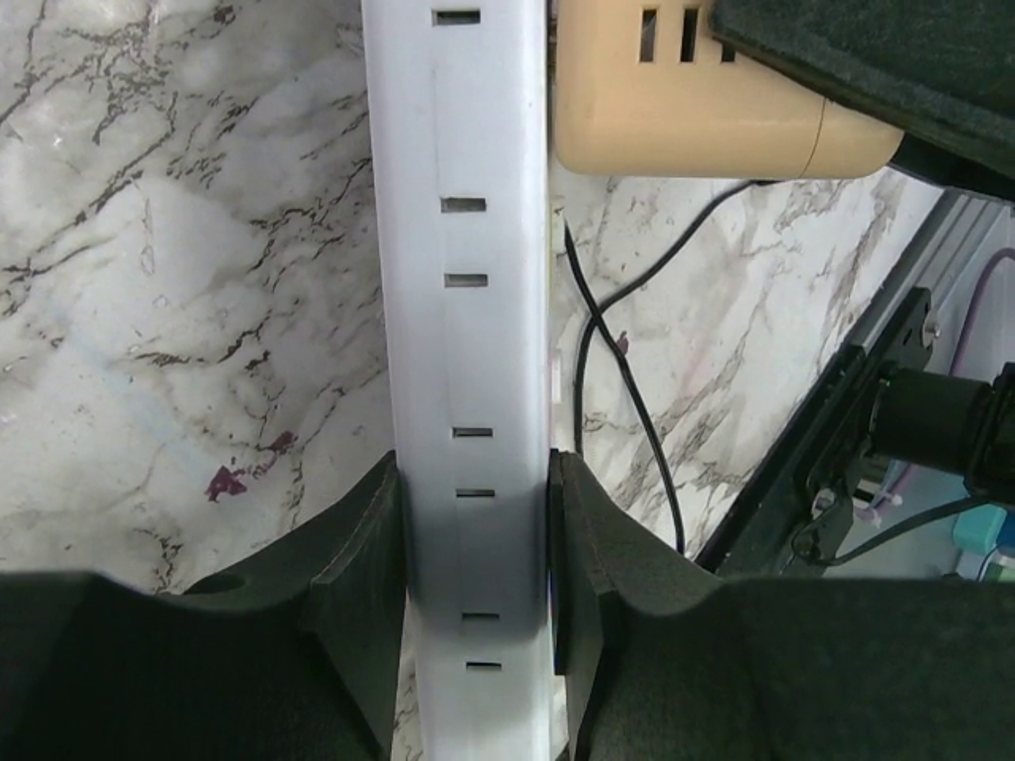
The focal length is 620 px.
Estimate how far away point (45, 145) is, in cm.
11.9
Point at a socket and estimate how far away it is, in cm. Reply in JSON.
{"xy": [462, 238], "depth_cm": 11.0}
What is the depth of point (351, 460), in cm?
17.8
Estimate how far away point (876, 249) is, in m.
0.40
